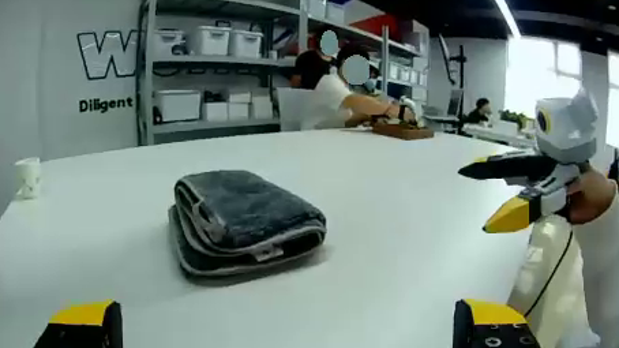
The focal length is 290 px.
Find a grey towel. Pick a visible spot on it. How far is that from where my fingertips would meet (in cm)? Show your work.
Where the fingertips would meet: pixel (278, 289), depth ≈ 12.4 cm
Grey towel: pixel (237, 223), depth ≈ 32.2 cm
Forward = object depth − fingertip depth = 32.2 − 12.4 = 19.8 cm
Right of the fingertips ≈ -5.0 cm
Down from the fingertips ≈ 0.0 cm
Total distance = √(forward² + right² + down²) = √(19.8² + (-5.0)² + 0.0²) = 20.4 cm
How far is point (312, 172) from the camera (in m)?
0.746
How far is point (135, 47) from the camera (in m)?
2.289
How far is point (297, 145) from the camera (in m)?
1.132
